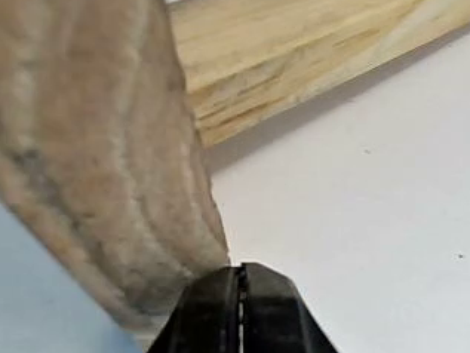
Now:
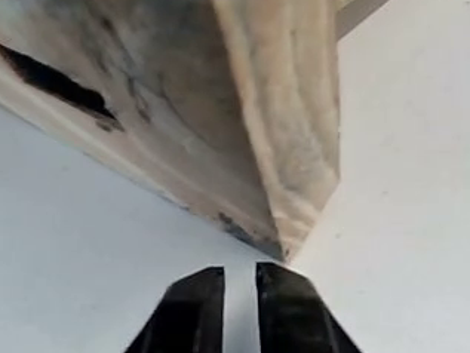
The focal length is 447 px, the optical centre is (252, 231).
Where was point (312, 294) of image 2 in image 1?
on the gripper
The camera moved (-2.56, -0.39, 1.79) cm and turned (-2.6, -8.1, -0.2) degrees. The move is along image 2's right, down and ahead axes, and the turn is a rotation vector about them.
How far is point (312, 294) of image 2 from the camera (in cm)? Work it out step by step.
In image 1: it moves with the camera, so can't triangulate
Depth by eye ~ 8.5 cm
